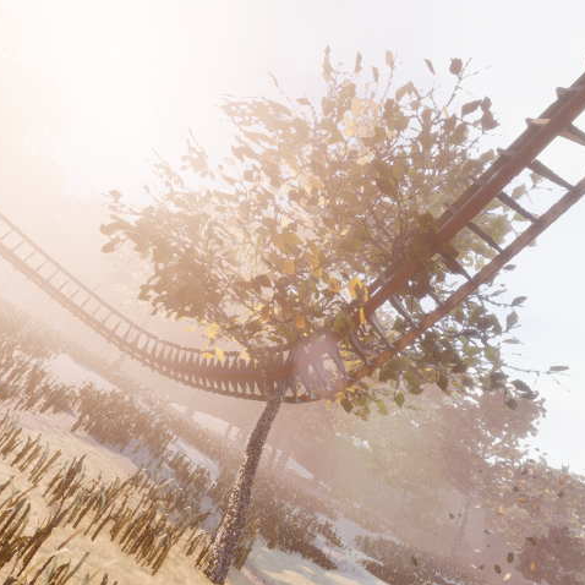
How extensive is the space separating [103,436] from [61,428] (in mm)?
3591

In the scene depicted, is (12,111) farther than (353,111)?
Yes

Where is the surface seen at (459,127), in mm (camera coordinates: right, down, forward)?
(5888, -5814, 14323)

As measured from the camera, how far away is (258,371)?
15905 mm

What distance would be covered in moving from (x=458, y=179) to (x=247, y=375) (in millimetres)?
11229

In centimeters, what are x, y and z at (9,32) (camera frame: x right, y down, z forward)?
(-4137, -3779, 5633)

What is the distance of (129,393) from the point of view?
39.3 m

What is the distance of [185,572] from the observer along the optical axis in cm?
1173

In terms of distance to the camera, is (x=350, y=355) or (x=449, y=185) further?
(x=350, y=355)

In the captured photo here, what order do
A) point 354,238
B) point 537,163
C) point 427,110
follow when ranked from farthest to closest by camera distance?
point 427,110
point 354,238
point 537,163

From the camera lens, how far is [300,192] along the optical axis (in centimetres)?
1202

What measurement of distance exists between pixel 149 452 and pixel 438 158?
2143 cm

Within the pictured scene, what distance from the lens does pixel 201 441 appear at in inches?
1439

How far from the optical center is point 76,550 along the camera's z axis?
9045 millimetres

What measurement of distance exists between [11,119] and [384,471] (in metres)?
88.4

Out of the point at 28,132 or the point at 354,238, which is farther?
the point at 28,132

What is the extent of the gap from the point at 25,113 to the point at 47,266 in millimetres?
29527

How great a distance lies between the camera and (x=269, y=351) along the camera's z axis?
17188 millimetres

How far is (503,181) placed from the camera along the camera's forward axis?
9.25m

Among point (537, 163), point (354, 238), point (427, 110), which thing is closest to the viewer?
point (537, 163)

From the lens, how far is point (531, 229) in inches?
369

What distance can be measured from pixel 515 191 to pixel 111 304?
65.6 metres

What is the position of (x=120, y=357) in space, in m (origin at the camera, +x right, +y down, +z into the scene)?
(-19.93, 7.62, 44.22)
